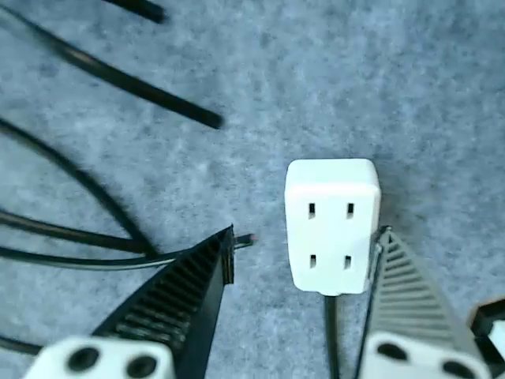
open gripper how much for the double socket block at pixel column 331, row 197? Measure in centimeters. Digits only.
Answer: 2.9
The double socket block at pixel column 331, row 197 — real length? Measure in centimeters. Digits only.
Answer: 5.2
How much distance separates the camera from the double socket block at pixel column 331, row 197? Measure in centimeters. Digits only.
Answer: 11.2
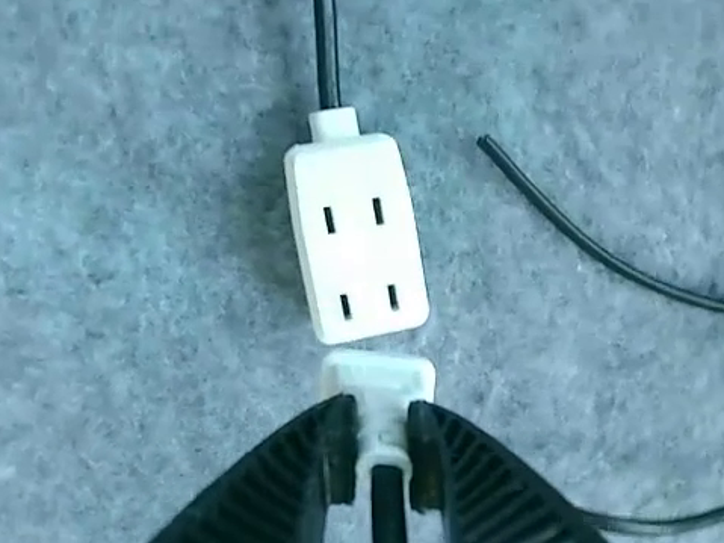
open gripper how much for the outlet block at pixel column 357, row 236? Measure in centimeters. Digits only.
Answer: 2.9
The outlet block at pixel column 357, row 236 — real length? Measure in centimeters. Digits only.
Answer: 5.5
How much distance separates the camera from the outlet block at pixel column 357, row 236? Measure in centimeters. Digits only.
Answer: 16.4
